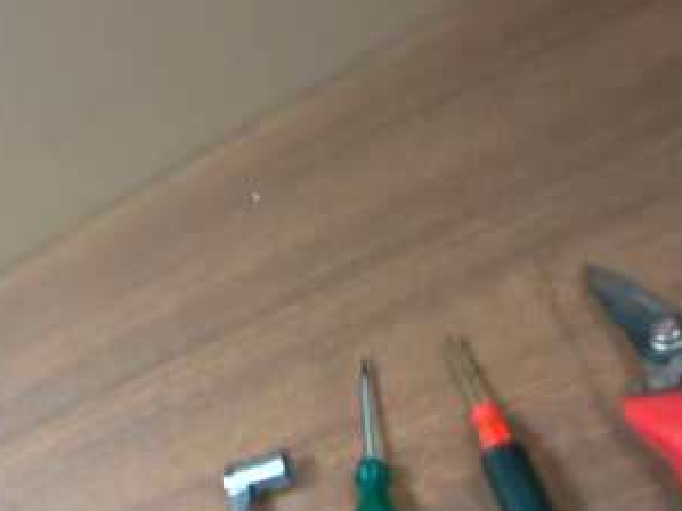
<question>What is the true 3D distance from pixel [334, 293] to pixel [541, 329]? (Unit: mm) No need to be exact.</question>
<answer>120 millimeters or so.</answer>
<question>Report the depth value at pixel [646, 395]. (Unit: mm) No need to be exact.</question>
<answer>Looks like 285 millimeters.</answer>
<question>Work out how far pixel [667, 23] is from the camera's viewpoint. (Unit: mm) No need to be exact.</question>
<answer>The depth is 455 millimeters.</answer>
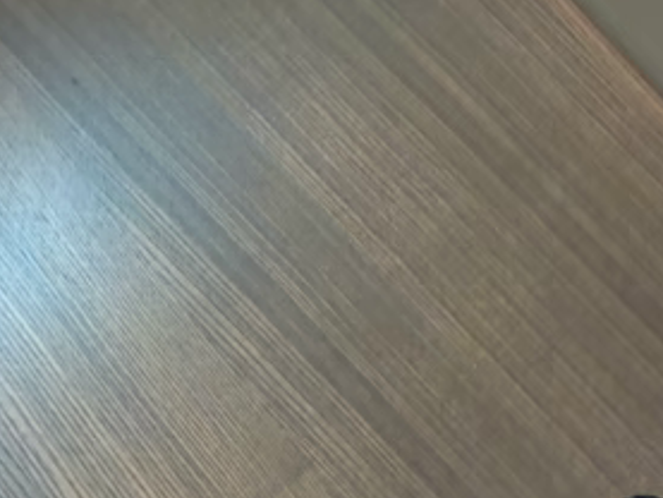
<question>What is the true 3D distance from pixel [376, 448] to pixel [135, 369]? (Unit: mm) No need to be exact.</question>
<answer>119 millimeters or so.</answer>
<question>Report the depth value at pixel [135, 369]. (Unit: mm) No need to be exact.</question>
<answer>Looks like 355 millimeters.</answer>
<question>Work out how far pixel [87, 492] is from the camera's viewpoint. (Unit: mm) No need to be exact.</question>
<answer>The depth is 335 millimeters.</answer>
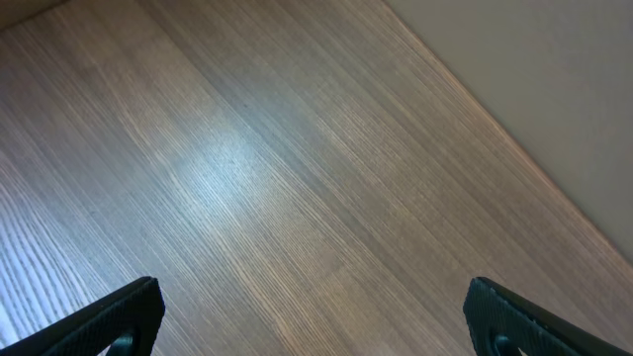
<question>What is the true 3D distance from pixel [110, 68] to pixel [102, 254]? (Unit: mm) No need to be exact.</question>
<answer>226 millimeters or so.</answer>
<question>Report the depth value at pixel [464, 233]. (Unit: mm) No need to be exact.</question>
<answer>Looks like 386 millimeters.</answer>
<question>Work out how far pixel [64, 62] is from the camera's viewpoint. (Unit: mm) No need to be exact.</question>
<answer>The depth is 389 millimeters.</answer>
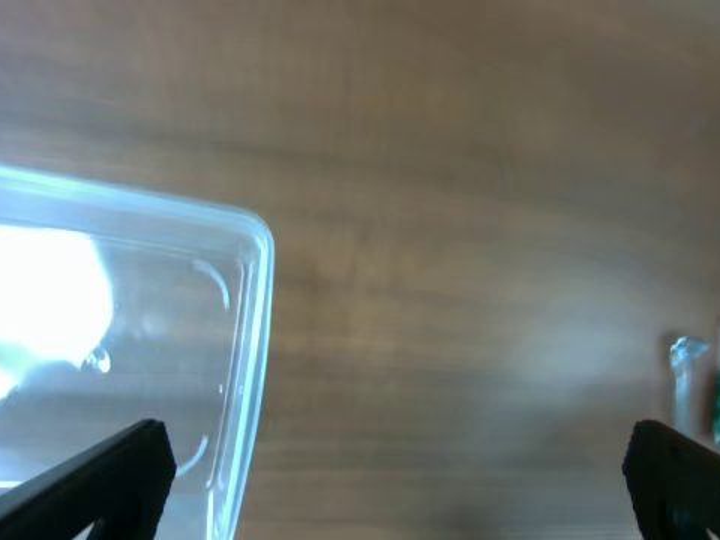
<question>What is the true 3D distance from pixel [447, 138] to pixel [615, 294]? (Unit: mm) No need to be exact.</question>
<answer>214 millimeters or so.</answer>
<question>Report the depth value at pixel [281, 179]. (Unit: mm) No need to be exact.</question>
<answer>Looks like 379 millimeters.</answer>
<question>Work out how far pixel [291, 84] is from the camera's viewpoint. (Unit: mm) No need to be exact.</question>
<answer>The depth is 391 millimeters.</answer>
